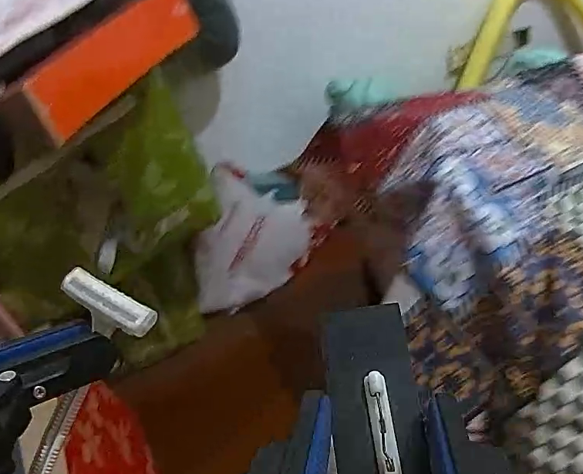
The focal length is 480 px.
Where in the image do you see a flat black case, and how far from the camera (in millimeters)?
(374, 437), 110 millimeters

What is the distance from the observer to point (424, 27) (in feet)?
3.917

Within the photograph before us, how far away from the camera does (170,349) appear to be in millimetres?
1022

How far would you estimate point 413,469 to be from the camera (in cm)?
10.4

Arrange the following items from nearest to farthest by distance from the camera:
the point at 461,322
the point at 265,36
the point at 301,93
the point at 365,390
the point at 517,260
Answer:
the point at 365,390 < the point at 517,260 < the point at 461,322 < the point at 265,36 < the point at 301,93

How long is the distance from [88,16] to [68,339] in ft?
2.038

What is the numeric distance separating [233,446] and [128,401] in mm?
296

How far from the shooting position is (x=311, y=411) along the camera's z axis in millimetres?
105

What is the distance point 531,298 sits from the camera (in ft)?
1.286

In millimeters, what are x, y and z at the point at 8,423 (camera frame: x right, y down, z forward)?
(-89, 52, 118)

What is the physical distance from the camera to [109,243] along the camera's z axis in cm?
77.1

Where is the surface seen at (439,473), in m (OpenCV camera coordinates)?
(0.029, 0.048, 0.086)

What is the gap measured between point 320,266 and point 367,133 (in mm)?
566

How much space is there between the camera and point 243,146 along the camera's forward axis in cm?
126.1

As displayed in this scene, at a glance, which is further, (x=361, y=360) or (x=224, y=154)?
(x=224, y=154)

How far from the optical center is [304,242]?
1097 millimetres

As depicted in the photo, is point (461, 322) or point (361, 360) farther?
point (461, 322)

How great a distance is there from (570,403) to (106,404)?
737 millimetres
